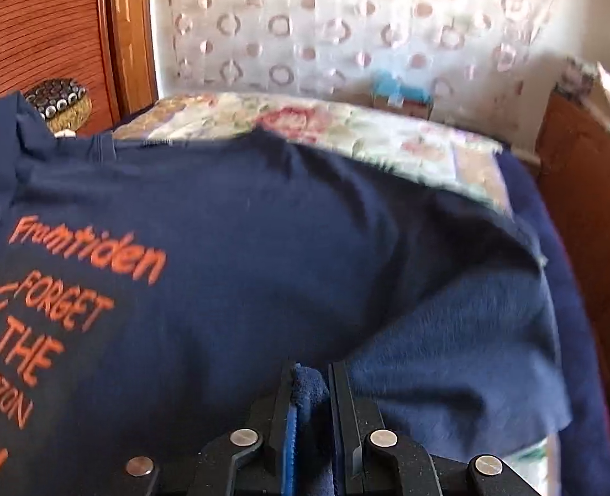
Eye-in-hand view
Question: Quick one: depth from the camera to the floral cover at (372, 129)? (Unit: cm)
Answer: 111.2

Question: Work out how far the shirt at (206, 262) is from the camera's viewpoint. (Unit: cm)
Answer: 21.6

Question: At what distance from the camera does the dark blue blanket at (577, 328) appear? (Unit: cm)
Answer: 49.5

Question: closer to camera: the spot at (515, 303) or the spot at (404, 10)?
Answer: spot at (515, 303)

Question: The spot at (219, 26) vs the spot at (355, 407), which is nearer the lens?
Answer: spot at (355, 407)

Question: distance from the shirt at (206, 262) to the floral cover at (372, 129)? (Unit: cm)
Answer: 103.0

